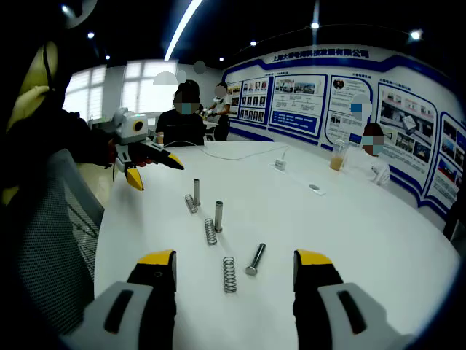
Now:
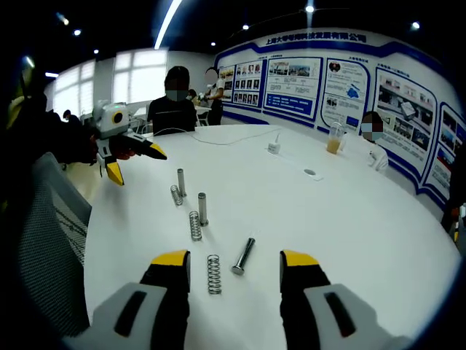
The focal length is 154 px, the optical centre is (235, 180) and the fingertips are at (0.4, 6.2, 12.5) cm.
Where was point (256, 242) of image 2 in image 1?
[267, 247]
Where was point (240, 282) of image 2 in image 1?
[253, 282]
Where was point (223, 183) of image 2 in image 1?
[234, 195]
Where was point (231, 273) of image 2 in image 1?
[245, 273]
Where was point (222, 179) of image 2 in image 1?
[233, 191]
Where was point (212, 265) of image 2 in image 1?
[228, 266]
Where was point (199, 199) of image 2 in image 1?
[217, 206]
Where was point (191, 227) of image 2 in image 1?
[207, 232]
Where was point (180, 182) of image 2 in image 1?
[196, 192]
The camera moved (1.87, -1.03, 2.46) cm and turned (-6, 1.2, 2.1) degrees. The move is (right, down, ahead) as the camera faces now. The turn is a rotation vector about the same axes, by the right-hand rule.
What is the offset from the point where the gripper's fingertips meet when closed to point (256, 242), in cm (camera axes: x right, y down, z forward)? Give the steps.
Same point in image 1: (267, 247)
Lens distortion: too large to triangulate
Depth ≈ 21.7 cm
Right of the camera ≈ 3.2 cm
Down from the camera ≈ 9.5 cm
Offset = (right, down, depth) - fingertips = (3.2, 9.5, 21.7) - (0.4, 6.2, 12.5) = (2.8, 3.3, 9.2) cm
Is that point where the fingertips would close? no
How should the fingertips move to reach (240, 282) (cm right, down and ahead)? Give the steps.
Same point in image 1: (253, 282)
Lens distortion: noticeable, but triangulation still works here
With the camera's turn undone = (253, 282) rotated by (6, -1.2, -2.1) degrees = (252, 259)
Disparity in y = 259 - 282 = -23 px
Pixels from centre = 259 - 180 = 79 px
Depth = (focal length × move down - pixels from centre × move ahead) / disparity = (154 × (-1.03) - 79 × 2.46) / (-23) = (-158.62 - 194.34) / (-23) = -352.96 / (-23) = 15.3 cm
Right of the camera ≈ 0.6 cm
Down from the camera ≈ 12.2 cm
Offset = (right, down, depth) - fingertips = (0.6, 12.2, 15.3) - (0.4, 6.2, 12.5) = (0.2, 6.0, 2.8) cm
Is that point where the fingertips would close? no
